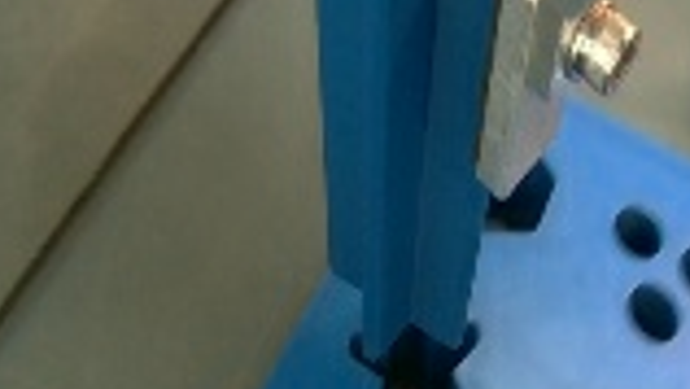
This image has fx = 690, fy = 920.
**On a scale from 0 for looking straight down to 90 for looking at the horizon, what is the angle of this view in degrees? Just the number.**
37

